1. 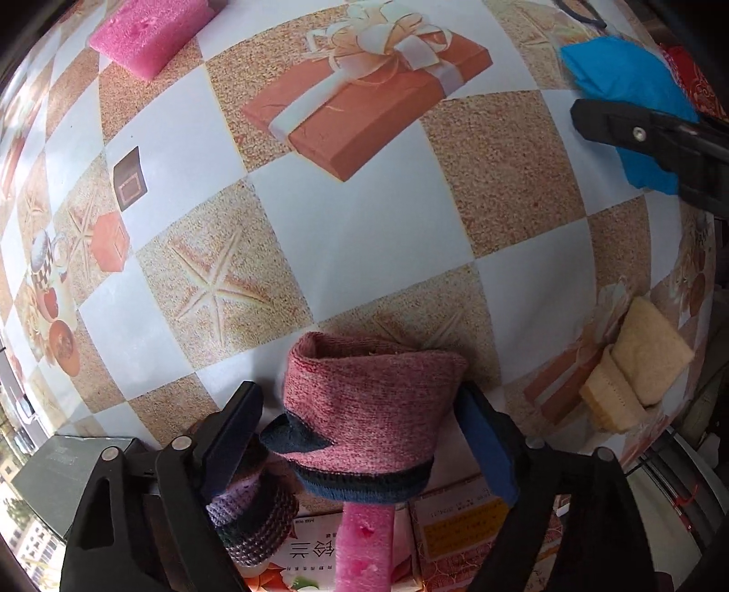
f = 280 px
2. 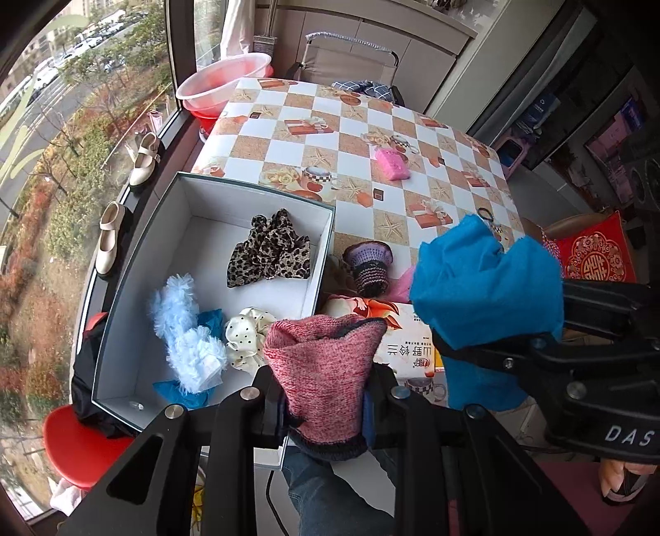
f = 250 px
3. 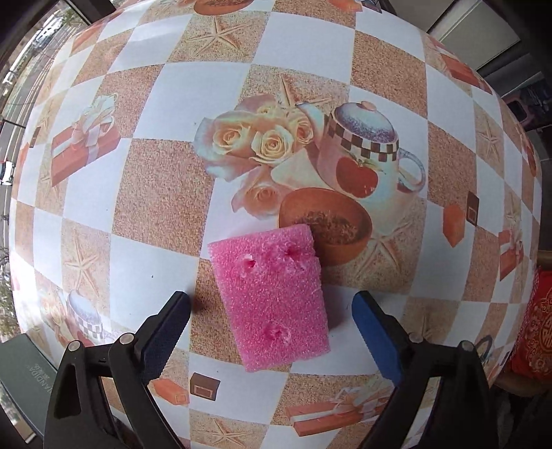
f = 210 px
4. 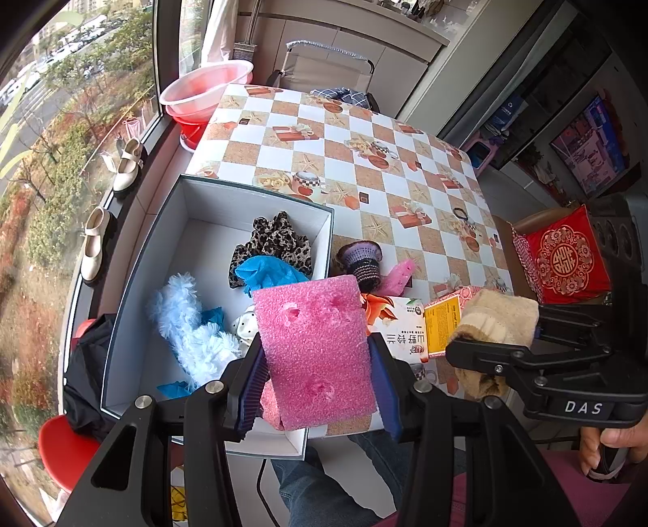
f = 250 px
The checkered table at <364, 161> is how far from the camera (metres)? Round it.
About 0.50 m
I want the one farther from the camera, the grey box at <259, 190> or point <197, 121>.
Point <197, 121>
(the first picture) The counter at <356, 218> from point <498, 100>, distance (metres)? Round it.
About 0.08 m
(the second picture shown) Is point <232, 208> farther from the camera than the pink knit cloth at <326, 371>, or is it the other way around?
Point <232, 208>
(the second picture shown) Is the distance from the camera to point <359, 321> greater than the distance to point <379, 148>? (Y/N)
N
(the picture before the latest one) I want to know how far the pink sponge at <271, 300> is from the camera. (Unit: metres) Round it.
About 0.09 m
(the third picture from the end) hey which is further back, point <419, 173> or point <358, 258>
Point <419, 173>
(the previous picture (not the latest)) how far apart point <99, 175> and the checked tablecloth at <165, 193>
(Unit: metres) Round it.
About 0.06 m
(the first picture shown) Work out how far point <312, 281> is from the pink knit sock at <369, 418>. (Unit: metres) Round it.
About 0.06 m
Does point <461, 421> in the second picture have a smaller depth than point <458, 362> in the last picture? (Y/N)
Y
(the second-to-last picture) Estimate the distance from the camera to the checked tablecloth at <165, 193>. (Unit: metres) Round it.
About 0.11 m
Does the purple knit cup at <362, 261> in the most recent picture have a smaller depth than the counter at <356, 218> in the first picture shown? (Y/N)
N
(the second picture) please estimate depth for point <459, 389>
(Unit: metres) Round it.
About 0.10 m
